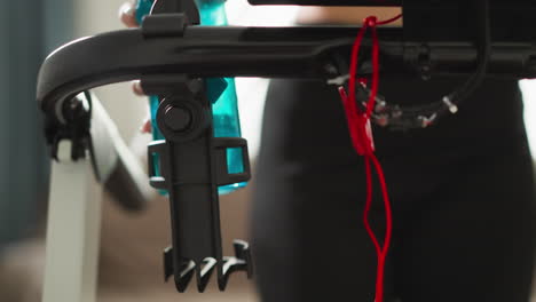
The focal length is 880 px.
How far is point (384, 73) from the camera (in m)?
0.608
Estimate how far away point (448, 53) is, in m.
0.595
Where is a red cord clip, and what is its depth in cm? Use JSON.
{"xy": [359, 127], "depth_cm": 58.7}
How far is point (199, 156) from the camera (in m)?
0.619
